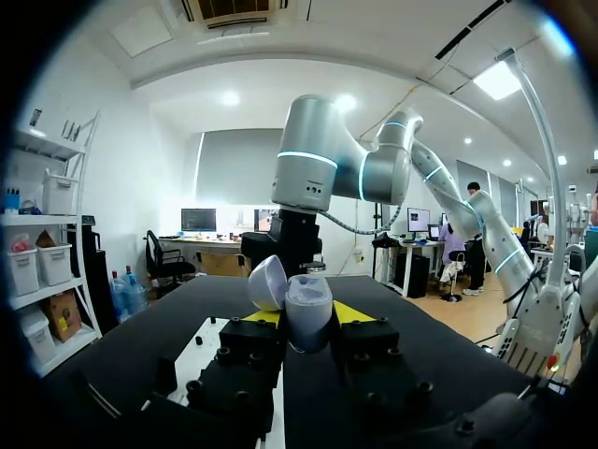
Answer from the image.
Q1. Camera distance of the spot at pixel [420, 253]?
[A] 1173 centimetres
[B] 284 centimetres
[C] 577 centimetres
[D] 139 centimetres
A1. [B]

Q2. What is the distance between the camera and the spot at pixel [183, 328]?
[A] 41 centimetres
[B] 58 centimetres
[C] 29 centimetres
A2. [C]

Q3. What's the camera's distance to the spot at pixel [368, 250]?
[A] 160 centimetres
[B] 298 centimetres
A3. [B]

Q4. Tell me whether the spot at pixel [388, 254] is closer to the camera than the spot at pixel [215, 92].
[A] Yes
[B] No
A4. [B]

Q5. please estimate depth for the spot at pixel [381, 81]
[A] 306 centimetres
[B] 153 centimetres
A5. [B]

